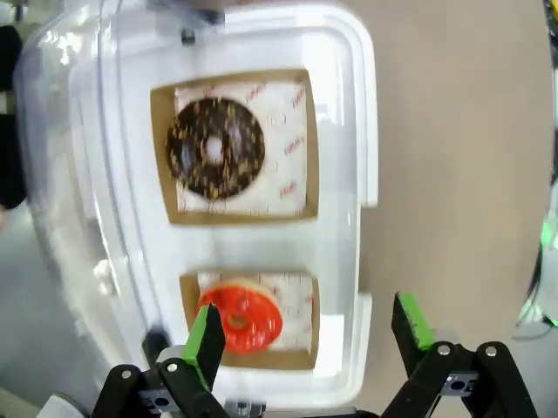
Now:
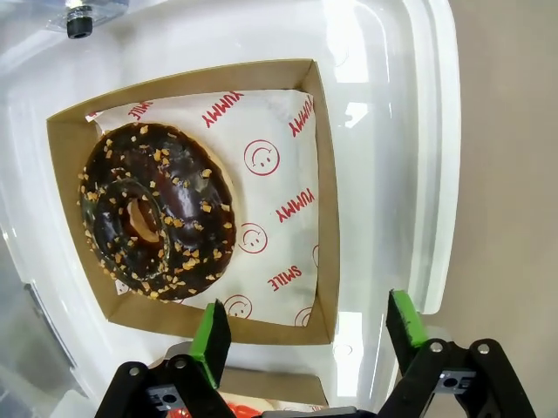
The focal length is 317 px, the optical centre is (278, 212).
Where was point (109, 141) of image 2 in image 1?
[197, 104]
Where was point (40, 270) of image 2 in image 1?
[105, 206]
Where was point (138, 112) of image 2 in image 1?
[208, 91]
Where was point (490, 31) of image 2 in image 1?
[399, 51]
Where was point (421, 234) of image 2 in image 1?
[361, 155]
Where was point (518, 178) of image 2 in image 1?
[420, 131]
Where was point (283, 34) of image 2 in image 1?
[290, 56]
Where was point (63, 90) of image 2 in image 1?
[149, 77]
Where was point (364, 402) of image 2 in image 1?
[341, 289]
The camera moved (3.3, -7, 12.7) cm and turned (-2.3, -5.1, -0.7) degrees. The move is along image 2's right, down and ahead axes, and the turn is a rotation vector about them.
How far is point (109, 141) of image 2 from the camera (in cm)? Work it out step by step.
In image 1: (197, 104)
Lens distortion: too large to triangulate
Depth ≈ 13.3 cm
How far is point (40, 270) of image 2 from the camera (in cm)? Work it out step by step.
In image 1: (105, 206)
Lens distortion: too large to triangulate
Depth ≈ 20.7 cm
